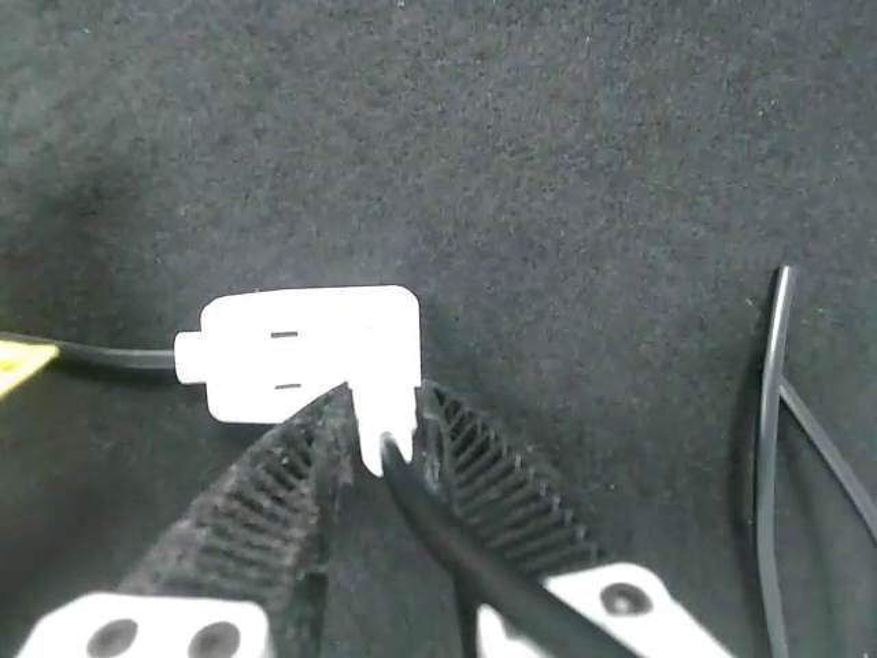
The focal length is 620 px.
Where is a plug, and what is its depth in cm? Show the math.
Location: (381, 429)
Edges: (206, 386), (421, 379)
Span in the image = sqrt((421 - 206)^2 + (386 - 379)^2) = 215 px
Actual span ≈ 4.8 cm
Depth = focal length * actual span / span in the image = 620 * 4.8 / 215 = 13.8 cm
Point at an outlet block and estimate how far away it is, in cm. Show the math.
Location: (309, 350)
Edges: (206, 385), (421, 378)
Span in the image = sqrt((421 - 206)^2 + (385 - 378)^2) = 215 px
Actual span ≈ 4.8 cm
Depth = focal length * actual span / span in the image = 620 * 4.8 / 215 = 13.8 cm
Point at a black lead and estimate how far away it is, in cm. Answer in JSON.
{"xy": [111, 359], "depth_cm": 15.1}
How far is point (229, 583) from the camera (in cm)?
8.2
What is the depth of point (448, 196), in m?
0.158
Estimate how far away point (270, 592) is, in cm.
8.0
